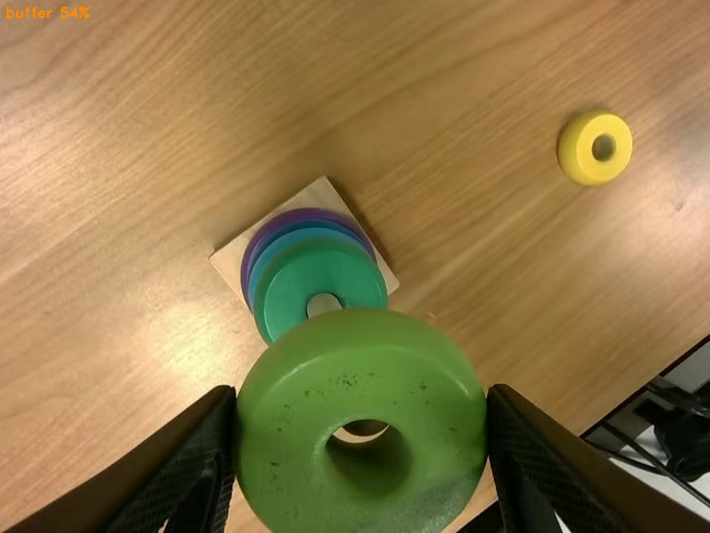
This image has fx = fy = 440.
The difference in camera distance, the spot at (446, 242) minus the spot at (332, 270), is 11.5 cm.
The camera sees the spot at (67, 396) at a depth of 26.4 cm.
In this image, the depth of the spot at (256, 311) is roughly 18.5 cm.
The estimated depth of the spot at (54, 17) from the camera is 22.8 cm.
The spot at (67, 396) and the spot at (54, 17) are 21.6 cm apart.
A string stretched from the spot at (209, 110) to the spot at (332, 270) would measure 13.8 cm.
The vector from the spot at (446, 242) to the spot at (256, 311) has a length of 15.6 cm.
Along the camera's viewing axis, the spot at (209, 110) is 25.1 cm out.
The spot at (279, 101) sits 25.8 cm from the camera.
